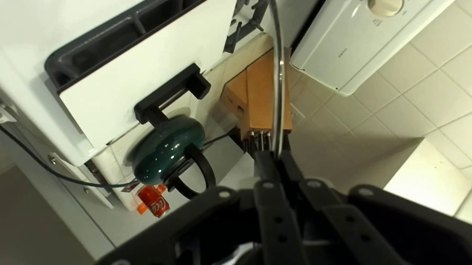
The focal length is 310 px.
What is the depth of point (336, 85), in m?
0.76
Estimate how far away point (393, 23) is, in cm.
56.2
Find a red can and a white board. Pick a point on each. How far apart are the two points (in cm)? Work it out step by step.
Red can: at (150, 197), depth: about 115.4 cm
White board: at (101, 99), depth: about 43.5 cm
Gap in the image plane: about 29.8 cm
Depth gap = 115.4 - 43.5 = 71.9 cm
Total distance = sqrt(gap in the image plane^2 + depth gap^2) = sqrt(29.8^2 + 71.9^2) = 77.8 cm
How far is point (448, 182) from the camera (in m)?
0.76
